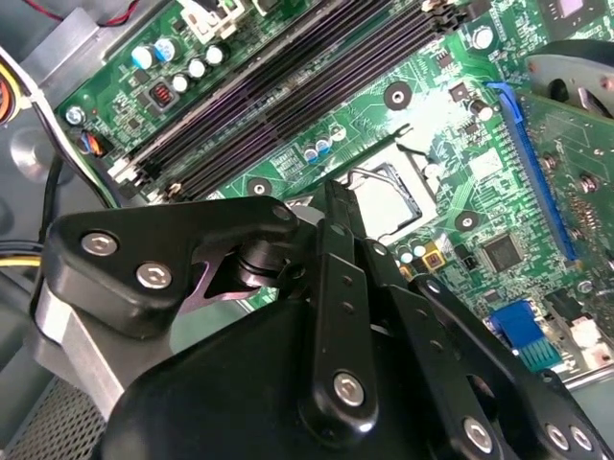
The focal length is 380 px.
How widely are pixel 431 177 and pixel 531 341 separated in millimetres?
107

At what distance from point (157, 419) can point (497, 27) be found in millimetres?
175

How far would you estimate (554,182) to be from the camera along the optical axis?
6.37 inches

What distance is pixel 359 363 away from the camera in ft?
0.231

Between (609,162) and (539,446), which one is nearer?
(539,446)

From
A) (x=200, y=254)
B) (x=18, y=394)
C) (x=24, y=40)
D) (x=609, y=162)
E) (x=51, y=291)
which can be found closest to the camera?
(x=51, y=291)

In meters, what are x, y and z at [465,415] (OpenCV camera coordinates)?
(0.030, 0.035, 0.070)

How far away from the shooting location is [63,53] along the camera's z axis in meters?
0.157

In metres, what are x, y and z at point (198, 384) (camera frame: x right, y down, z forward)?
(-0.017, 0.025, 0.060)

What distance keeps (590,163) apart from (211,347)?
13.2 cm

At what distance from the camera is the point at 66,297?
2.77 inches

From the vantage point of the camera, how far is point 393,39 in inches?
5.84

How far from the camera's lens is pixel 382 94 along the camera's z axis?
16.3 centimetres

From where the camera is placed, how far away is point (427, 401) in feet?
0.235

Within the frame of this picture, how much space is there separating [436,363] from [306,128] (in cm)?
11.9

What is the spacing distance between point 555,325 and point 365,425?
20.4 centimetres

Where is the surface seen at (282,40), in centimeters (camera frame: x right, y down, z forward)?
(-0.9, -7.0, 14.2)

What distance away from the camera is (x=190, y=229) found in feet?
0.294

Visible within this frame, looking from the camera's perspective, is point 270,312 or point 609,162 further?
point 609,162

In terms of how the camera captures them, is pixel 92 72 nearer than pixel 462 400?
No

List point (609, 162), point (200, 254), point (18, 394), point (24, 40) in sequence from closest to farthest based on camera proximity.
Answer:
1. point (200, 254)
2. point (609, 162)
3. point (24, 40)
4. point (18, 394)

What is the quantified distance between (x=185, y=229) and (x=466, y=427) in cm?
7.0

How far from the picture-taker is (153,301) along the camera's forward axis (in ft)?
0.226
